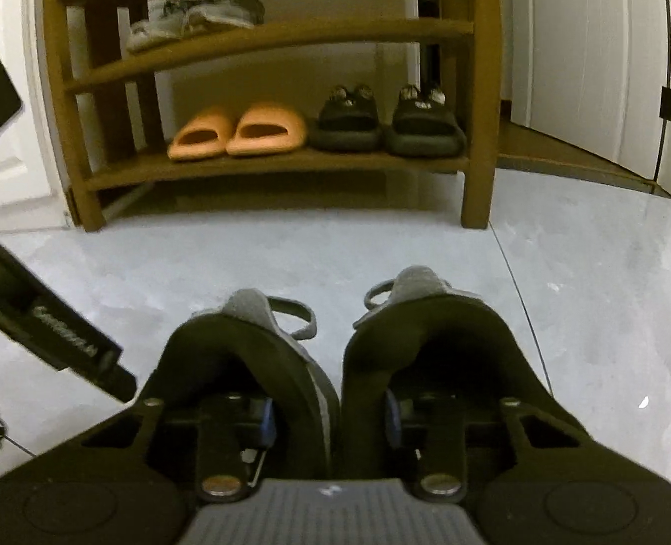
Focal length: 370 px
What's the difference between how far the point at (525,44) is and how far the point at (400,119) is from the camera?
673 mm
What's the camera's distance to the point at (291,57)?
723 mm
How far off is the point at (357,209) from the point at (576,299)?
353 mm
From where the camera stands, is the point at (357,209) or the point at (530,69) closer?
the point at (357,209)
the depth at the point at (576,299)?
362 mm
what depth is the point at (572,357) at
289 mm
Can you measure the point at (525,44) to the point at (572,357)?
1431 mm
